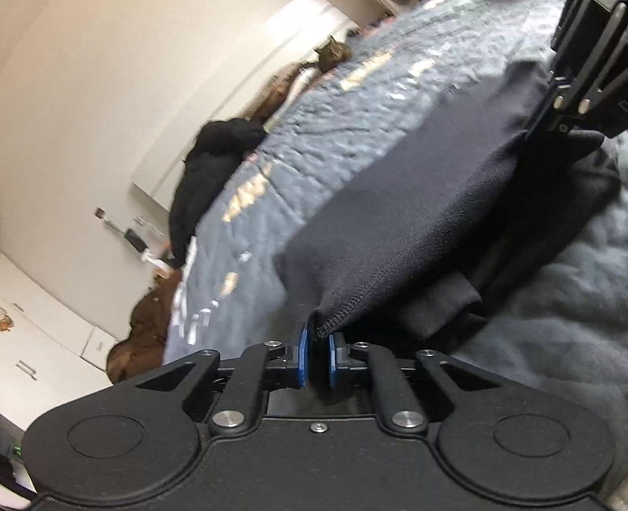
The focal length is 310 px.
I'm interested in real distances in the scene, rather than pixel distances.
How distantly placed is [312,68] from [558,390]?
169.4 centimetres

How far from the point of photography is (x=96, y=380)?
4.802 feet

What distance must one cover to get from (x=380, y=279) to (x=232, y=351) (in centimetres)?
26.8

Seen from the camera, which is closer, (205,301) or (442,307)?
(442,307)

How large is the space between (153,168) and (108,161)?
13.42 inches

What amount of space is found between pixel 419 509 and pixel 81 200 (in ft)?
7.167

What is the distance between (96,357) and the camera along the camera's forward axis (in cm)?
161.2

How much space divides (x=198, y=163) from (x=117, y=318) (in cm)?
134.7

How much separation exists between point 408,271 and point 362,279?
0.021 metres

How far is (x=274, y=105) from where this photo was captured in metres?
1.356

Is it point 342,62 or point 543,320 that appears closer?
point 543,320

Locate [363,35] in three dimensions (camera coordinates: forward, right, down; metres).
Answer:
(1.361, 0.270, -1.224)

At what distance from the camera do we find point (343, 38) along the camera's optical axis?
157.4 cm

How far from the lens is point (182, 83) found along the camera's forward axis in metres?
1.481

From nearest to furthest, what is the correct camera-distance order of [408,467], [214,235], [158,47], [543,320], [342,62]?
1. [408,467]
2. [543,320]
3. [214,235]
4. [342,62]
5. [158,47]

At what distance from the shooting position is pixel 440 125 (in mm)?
255

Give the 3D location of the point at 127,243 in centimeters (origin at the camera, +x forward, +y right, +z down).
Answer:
(173.3, -122.0, -8.3)

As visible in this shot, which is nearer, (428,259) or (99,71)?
(428,259)

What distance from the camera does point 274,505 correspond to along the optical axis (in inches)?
1.46

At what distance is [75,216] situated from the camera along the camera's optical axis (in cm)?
155.9

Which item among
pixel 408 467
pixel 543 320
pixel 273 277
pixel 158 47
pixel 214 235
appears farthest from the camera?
pixel 158 47

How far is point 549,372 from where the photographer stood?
106mm

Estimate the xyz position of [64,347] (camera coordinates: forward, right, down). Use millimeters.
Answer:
(1421, -1625, 594)
